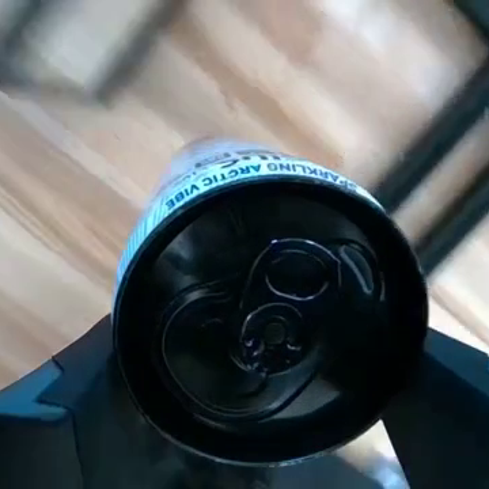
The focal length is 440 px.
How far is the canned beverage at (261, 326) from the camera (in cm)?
7.9
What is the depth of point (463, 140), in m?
0.304
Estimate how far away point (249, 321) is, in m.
0.076
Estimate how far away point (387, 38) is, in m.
0.299
